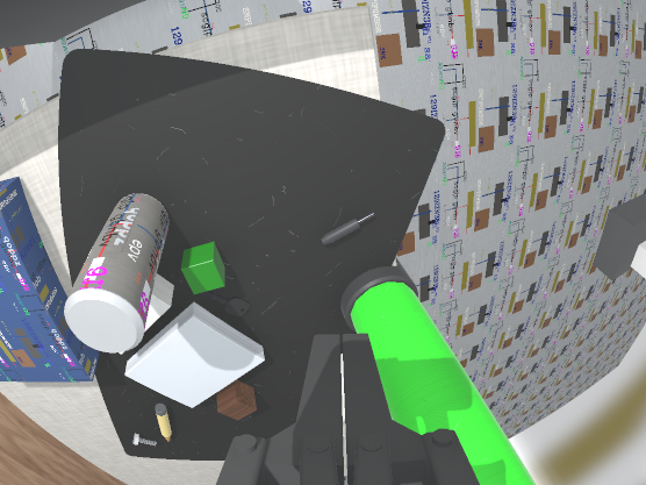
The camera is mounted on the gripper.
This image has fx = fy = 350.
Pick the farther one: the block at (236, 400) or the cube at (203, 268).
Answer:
I think the block.
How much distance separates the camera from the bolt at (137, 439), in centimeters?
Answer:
Depth: 45 cm.
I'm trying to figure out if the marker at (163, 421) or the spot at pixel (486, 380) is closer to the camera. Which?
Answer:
That would be the marker at (163, 421).
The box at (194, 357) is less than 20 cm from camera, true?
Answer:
no
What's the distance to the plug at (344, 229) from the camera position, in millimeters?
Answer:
Close to 331 mm.
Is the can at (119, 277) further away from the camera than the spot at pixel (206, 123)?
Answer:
no
